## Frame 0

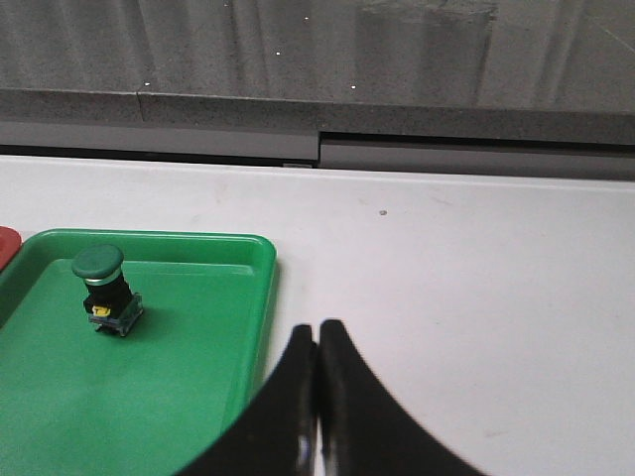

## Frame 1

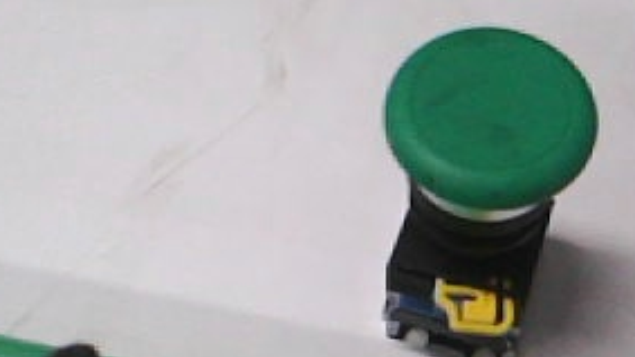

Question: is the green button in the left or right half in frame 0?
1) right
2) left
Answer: 2

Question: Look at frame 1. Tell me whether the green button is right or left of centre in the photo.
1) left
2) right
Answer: 2

